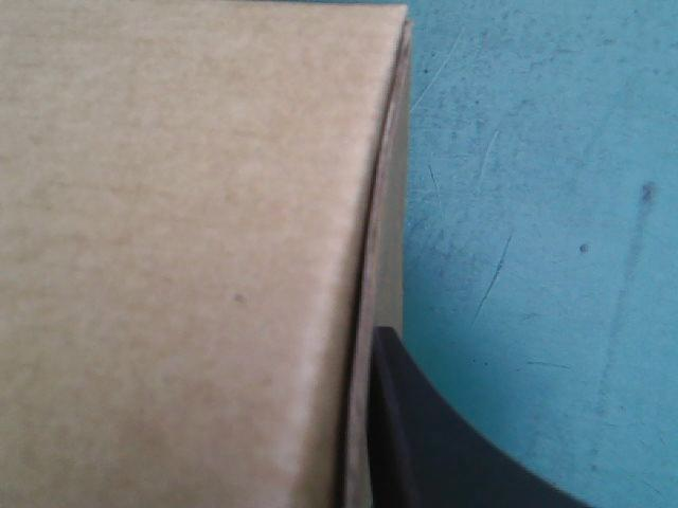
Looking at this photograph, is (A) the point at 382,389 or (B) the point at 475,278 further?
(B) the point at 475,278

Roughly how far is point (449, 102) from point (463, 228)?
6.3 cm

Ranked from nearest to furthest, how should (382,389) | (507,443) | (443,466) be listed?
(443,466), (382,389), (507,443)

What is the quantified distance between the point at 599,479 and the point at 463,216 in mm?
125

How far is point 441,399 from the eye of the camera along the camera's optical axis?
88 millimetres

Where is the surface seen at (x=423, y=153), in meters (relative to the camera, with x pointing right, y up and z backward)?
(0.042, 0.037, -0.258)

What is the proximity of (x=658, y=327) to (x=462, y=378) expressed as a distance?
86 mm

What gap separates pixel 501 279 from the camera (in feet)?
0.795

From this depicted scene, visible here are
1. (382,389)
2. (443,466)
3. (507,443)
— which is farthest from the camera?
(507,443)

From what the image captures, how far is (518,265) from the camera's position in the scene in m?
0.242

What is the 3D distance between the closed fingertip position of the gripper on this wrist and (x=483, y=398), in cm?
13.8

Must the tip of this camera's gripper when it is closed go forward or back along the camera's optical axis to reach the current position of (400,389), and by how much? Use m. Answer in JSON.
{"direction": "back", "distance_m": 0.032}

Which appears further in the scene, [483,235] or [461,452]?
[483,235]

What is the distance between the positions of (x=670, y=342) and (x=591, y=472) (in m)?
0.064

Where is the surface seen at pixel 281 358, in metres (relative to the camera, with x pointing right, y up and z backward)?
(-0.009, -0.020, -0.083)

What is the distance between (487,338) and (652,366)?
6.7cm

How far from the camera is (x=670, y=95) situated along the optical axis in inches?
9.42

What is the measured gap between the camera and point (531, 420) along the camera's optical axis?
231 millimetres

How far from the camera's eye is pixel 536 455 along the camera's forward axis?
8.97 inches

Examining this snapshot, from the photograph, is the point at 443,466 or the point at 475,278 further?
the point at 475,278

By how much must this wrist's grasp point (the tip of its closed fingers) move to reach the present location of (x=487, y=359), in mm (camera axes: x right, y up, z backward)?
(67, -27, -116)

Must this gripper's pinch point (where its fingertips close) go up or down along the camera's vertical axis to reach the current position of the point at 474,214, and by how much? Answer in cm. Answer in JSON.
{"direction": "up", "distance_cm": 3.9}

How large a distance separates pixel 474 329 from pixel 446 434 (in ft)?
0.564

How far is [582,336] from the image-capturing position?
232mm

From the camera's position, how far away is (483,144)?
0.253 m

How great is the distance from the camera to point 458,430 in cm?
7.9

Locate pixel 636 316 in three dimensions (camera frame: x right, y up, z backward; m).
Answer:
(0.129, -0.038, -0.229)
